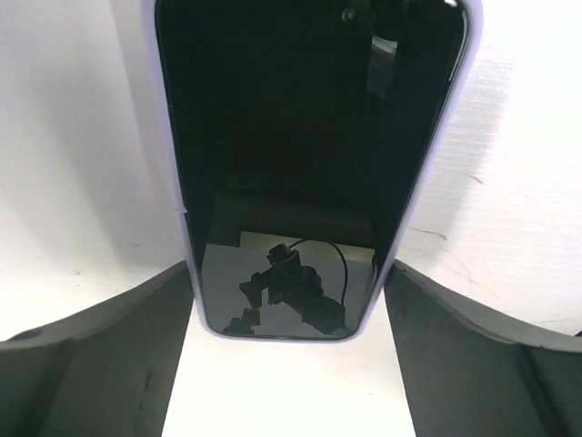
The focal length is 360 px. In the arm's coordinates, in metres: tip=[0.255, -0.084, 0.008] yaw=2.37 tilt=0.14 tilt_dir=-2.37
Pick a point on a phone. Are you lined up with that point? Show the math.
Phone: at (306, 109)
Where the gripper would land: (288, 265)
Offset right in the image: about 0.006 m
Offset up in the image: about 0.073 m
Image right, in the arm's axes = (cos(yaw), sin(yaw)) = (cos(2.37), sin(2.37)) = (-0.717, 0.697)
Image up, in the arm's axes = (-sin(yaw), cos(yaw)) = (-0.697, -0.717)
Move = offset right * image right + offset up * image up = 0.006 * (-0.717, 0.697) + 0.073 * (-0.697, -0.717) = (-0.055, -0.048) m
Goal = tip + move = (0.255, -0.084) + (-0.055, -0.048) = (0.200, -0.132) m
Distance to move = sqrt((-0.055)^2 + (-0.048)^2) = 0.073 m
Lined up (within 0.02 m)? 0.073 >= 0.02, so no
